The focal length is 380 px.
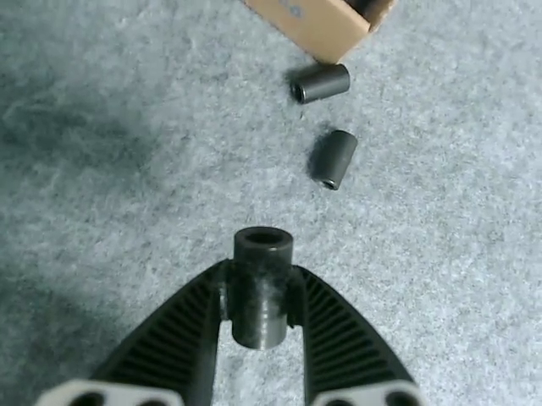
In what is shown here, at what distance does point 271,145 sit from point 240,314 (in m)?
0.138

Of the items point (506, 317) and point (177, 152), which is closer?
point (177, 152)

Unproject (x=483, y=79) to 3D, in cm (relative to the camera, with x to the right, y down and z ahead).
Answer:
(15.2, -9.3, 28.8)

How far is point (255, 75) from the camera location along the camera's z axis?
0.235 meters

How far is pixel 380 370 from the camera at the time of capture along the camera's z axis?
83mm

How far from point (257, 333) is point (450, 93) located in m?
0.240

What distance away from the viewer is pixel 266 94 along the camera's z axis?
0.236 m

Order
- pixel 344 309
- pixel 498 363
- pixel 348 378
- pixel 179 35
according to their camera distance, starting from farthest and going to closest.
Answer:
pixel 498 363 → pixel 179 35 → pixel 344 309 → pixel 348 378

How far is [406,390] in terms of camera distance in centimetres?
7.6

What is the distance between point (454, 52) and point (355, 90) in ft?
0.297

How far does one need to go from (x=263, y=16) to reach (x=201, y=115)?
2.99 inches

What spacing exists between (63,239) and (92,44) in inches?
4.19

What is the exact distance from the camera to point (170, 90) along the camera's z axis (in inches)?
8.61

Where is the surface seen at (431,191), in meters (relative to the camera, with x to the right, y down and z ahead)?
(0.104, -0.008, 0.264)

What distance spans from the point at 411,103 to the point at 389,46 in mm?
42

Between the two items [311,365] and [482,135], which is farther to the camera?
[482,135]

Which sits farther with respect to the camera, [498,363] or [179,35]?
[498,363]

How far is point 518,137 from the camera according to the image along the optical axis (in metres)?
0.292

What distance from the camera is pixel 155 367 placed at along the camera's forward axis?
8.2 centimetres

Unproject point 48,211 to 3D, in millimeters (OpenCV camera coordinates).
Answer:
(-118, 4, 195)

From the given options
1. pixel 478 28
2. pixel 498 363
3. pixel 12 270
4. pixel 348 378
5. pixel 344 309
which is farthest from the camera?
pixel 478 28

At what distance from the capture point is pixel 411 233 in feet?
0.841

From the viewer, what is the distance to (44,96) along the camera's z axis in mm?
199
